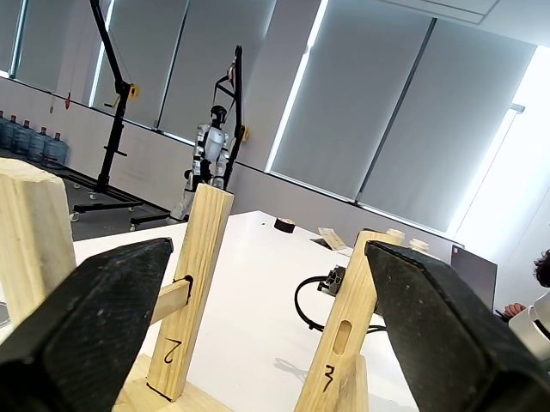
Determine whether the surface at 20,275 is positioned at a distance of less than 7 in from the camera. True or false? true
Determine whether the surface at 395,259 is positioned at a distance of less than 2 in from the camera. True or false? false
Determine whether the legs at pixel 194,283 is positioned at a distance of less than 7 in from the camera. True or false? false
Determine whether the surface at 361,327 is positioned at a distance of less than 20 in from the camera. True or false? true
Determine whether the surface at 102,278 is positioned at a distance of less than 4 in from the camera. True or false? true
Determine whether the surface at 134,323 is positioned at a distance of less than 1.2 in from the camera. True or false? false
